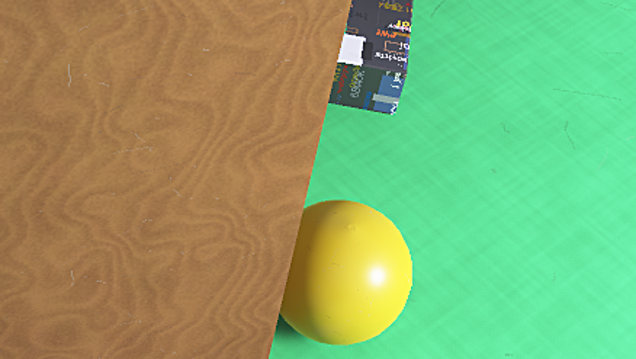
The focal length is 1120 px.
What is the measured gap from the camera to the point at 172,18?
0.263 metres

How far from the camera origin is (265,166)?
32.0cm

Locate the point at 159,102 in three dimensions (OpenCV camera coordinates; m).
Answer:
(-0.041, -0.020, 0.283)

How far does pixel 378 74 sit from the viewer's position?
52.3 centimetres

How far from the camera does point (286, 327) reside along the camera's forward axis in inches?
17.86

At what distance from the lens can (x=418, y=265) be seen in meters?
0.485

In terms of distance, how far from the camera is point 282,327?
45.3cm

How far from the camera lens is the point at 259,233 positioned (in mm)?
345

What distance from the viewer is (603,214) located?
52.1cm

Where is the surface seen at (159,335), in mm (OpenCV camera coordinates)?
(-53, 52, 370)

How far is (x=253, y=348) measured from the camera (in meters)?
0.400

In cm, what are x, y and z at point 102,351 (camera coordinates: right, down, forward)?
(-7.1, 5.7, 36.4)
